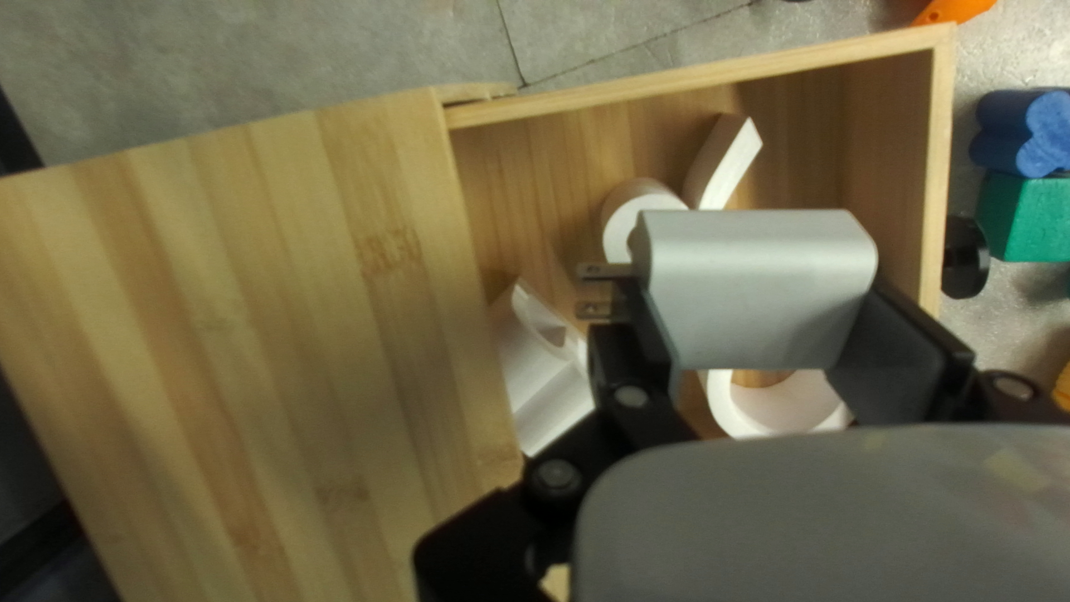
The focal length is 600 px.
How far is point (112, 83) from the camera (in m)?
0.356
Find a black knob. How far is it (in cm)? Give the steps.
Location: (965, 256)
Opposite edges: (963, 298), (970, 218)
Apparent span = √((970 - 963)² + (298 - 218)²) = 80 px
Actual span ≈ 2.9 cm
Distance from the camera = focal length · actual span / apparent span = 600 · 2.9 / 80 = 21.8 cm
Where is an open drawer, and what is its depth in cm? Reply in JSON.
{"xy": [714, 76], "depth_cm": 17.1}
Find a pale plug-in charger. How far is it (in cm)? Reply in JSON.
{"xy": [769, 263], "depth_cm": 13.4}
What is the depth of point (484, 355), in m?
0.203
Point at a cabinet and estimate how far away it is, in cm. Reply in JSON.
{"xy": [256, 335], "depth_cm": 21.1}
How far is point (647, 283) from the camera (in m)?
0.140
